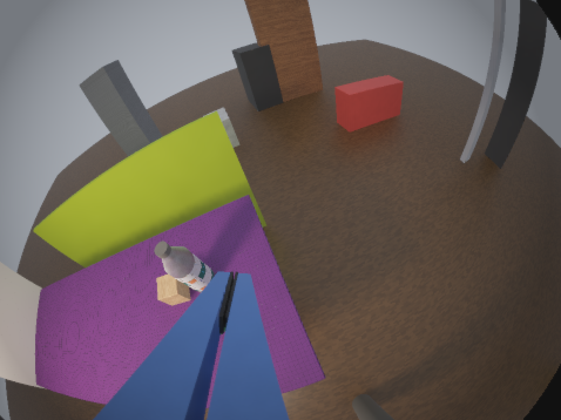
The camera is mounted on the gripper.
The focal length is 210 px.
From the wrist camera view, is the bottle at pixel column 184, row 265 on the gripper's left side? Yes.
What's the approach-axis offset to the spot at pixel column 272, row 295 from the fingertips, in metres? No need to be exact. About 0.28 m along the axis.
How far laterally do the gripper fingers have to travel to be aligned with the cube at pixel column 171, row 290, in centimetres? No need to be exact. For the cube at pixel column 171, row 290: 18 cm to the left.
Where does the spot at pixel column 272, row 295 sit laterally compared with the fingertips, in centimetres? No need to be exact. 4 cm to the right, approximately.
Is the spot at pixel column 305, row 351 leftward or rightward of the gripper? It's right for the spot at pixel column 305, row 351.
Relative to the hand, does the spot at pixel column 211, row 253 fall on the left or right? Left, that's it.
